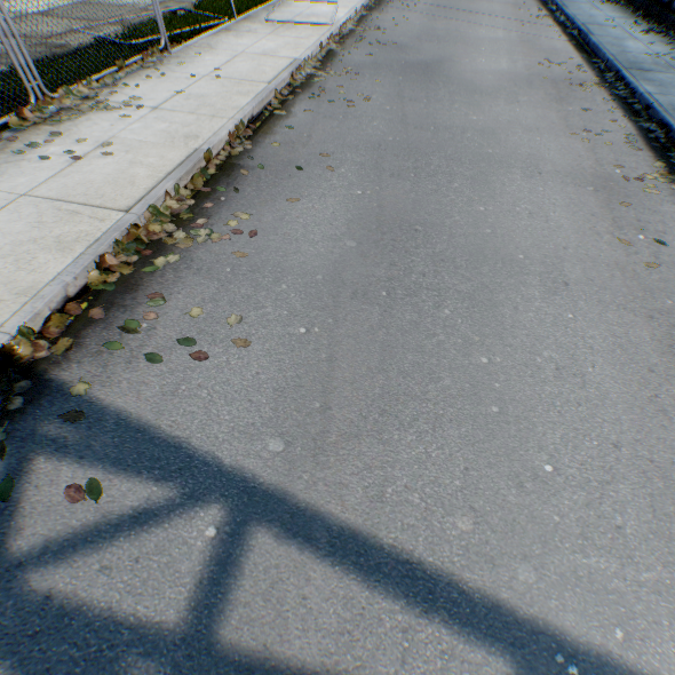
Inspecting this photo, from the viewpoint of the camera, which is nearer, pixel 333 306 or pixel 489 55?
pixel 333 306

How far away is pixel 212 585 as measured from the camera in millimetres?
2193

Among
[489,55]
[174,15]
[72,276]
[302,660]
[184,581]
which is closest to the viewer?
[302,660]

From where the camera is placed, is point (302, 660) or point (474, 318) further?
point (474, 318)

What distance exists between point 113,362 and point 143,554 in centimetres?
161

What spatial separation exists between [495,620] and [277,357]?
2369mm

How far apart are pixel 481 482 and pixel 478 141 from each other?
19.9 ft

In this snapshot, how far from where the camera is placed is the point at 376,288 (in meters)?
3.89

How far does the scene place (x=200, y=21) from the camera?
10.4 metres

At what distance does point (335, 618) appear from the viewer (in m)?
2.11

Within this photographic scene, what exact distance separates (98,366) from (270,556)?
2140 mm

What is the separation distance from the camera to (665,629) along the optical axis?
2106 millimetres

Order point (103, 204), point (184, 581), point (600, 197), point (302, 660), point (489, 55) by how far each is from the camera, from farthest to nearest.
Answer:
1. point (489, 55)
2. point (600, 197)
3. point (103, 204)
4. point (184, 581)
5. point (302, 660)

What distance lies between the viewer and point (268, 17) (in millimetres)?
11031

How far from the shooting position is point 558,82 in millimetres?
8790

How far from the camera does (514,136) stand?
260 inches

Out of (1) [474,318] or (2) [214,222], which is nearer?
(1) [474,318]

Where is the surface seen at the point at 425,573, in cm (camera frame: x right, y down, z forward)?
(54, 146, 226)

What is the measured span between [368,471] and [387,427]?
387 mm

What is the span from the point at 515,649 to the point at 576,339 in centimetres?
264

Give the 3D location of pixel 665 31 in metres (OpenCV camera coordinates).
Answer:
(11.11, -10.35, 12.14)

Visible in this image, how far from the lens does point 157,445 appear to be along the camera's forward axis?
2.73m

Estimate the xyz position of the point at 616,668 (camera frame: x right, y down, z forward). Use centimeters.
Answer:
(154, 183, 199)
